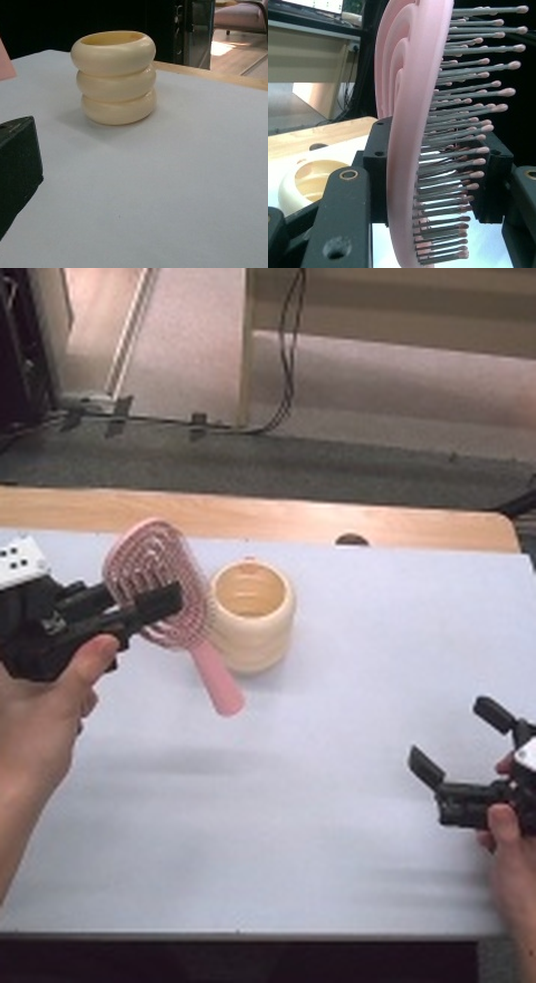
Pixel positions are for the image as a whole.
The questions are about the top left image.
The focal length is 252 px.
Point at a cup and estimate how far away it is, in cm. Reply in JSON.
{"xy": [115, 78], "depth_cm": 28.6}
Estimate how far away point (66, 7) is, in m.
1.023
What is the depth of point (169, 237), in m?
0.183
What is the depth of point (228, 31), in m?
3.780
